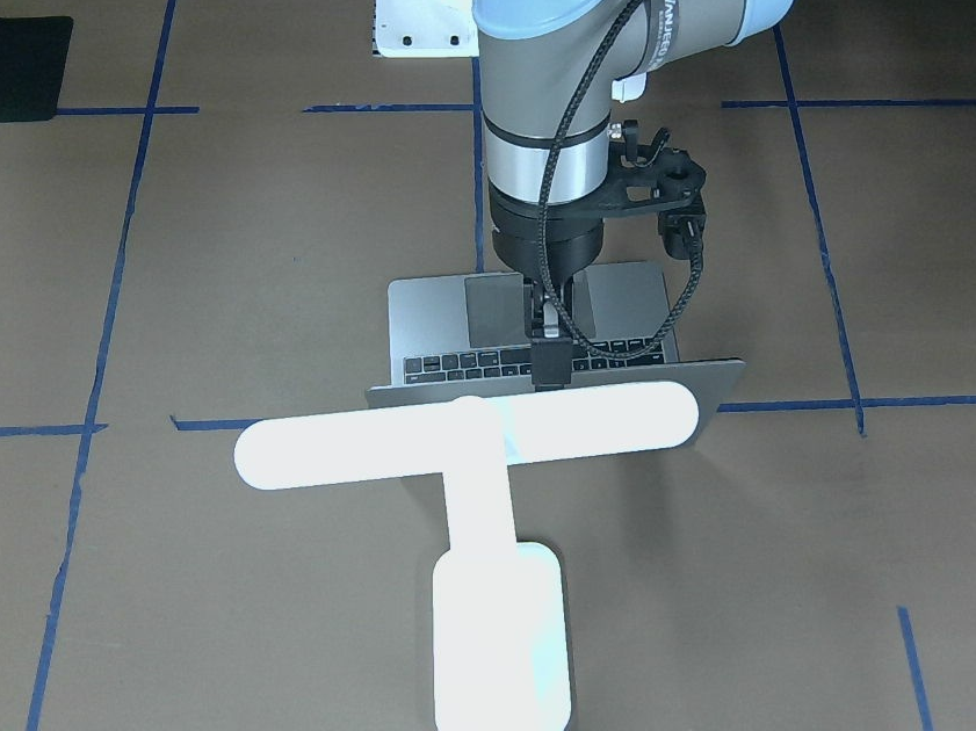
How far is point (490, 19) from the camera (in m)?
0.406
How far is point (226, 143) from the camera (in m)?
0.962
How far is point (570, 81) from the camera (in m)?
0.420
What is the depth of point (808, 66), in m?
1.057
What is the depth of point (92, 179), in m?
0.929
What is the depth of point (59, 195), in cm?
92.1
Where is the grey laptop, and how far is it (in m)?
(458, 337), 0.861 m
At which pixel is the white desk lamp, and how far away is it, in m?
(503, 606), 0.435 m
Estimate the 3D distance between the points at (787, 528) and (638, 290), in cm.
29.2
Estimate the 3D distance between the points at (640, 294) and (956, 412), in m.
0.362
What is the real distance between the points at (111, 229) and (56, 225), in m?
0.064
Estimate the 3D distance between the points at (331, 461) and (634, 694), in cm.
42.5
